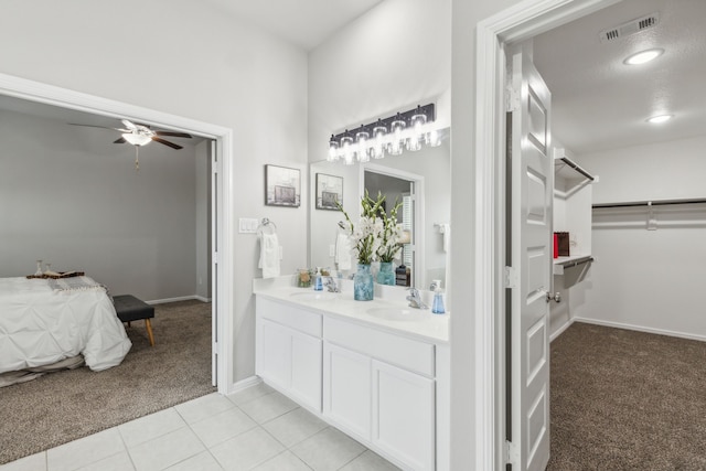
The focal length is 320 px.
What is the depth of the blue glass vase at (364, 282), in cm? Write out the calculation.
Opposite edges: (363, 263), (363, 301)
Physical span ≈ 27.4 cm
Apparent span = 301 - 263 = 38 px
Distance from the camera = focal length · physical span / apparent span = 320 · 27.4 / 38 = 230.7 cm
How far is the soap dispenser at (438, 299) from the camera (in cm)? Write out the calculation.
Opposite edges: (437, 288), (439, 314)
Physical span ≈ 16.1 cm
Apparent span = √((439 - 437)² + (314 - 288)²) = 26 px
Distance from the camera = focal length · physical span / apparent span = 320 · 16.1 / 26 = 198.2 cm
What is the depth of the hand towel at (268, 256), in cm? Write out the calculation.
Opposite edges: (270, 233), (268, 278)
Physical span ≈ 38.5 cm
Apparent span = √((270 - 268)² + (278 - 233)²) = 45 px
Distance from the camera = focal length · physical span / apparent span = 320 · 38.5 / 45 = 273.8 cm
